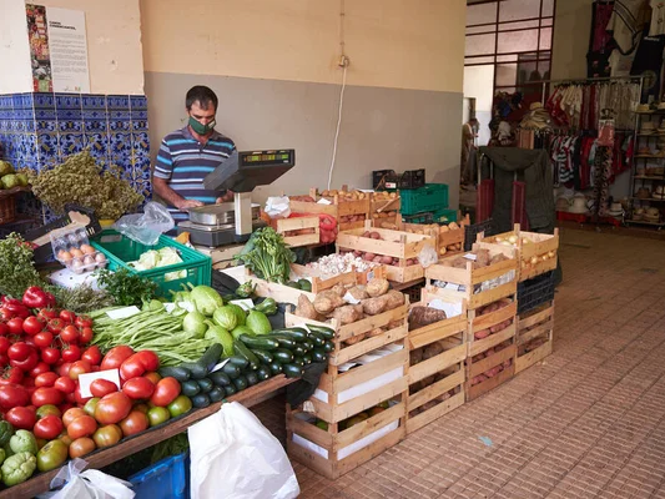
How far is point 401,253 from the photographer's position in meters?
4.03

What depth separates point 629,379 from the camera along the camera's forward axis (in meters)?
4.28

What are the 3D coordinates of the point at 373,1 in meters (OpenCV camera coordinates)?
(0.41, -2.48, 6.21)

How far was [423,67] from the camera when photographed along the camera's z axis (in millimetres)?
6978

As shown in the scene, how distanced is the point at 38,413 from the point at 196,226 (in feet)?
6.00

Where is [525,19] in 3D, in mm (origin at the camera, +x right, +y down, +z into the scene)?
(3805, -4530, 12231)

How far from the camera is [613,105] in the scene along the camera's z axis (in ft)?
34.4

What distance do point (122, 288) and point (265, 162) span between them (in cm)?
110

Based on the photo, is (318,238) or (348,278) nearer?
(348,278)

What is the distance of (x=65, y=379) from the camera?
2354 mm

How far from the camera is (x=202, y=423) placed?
2.37 meters

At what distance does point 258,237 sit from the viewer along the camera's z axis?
372 centimetres

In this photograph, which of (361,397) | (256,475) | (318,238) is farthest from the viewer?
(318,238)

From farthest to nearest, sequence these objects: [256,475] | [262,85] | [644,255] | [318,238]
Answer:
1. [644,255]
2. [262,85]
3. [318,238]
4. [256,475]

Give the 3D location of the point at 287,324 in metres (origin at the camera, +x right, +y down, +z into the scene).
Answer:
(-0.22, 0.38, 3.09)

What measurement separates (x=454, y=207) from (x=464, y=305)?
166 inches

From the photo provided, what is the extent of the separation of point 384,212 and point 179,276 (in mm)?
2283

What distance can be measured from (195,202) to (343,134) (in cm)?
221

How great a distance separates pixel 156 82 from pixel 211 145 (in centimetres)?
60

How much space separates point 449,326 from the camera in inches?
145

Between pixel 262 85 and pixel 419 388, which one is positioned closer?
pixel 419 388

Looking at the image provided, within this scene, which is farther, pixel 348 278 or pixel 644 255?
pixel 644 255

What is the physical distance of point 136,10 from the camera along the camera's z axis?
406cm
